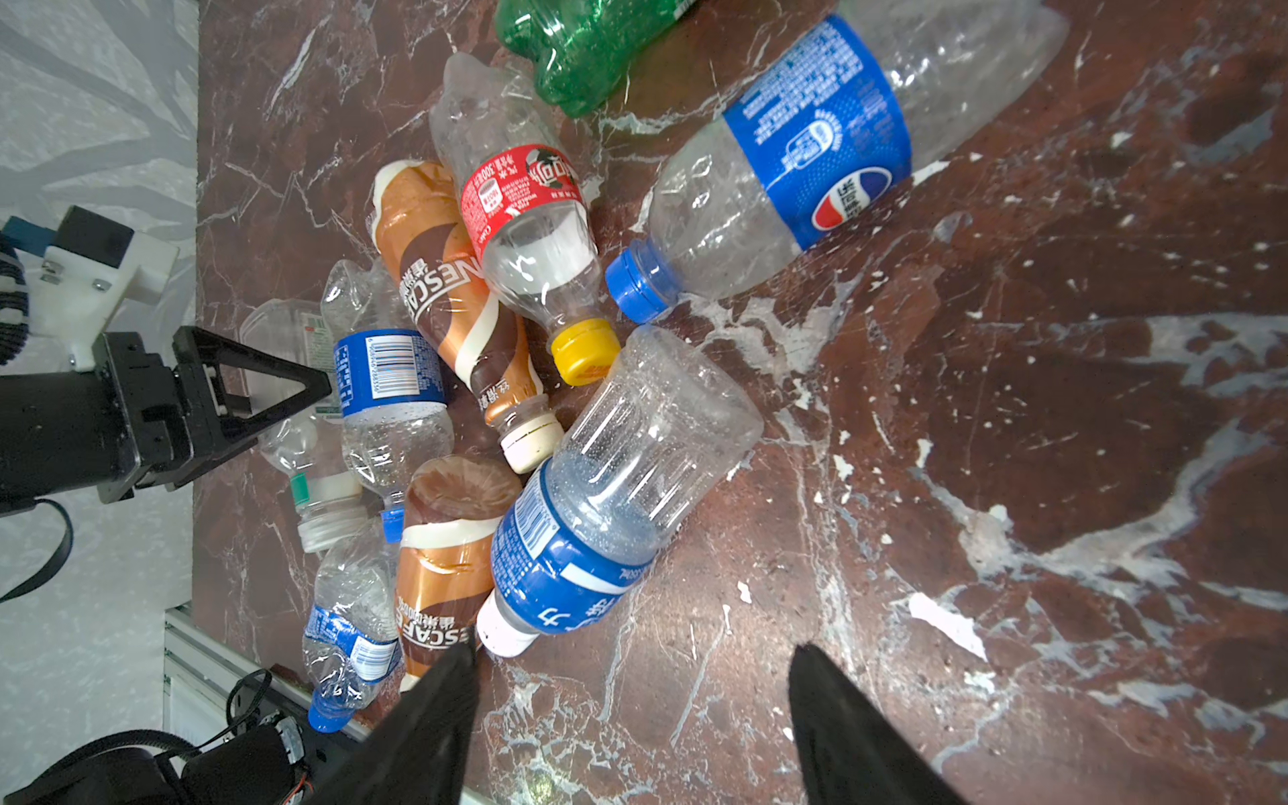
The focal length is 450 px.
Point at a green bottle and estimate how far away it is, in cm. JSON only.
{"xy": [583, 40], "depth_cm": 20.1}
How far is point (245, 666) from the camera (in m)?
0.45
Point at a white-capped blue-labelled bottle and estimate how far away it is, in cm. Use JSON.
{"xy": [668, 426], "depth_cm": 15.5}
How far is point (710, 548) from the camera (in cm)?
21.0
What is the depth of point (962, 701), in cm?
16.3
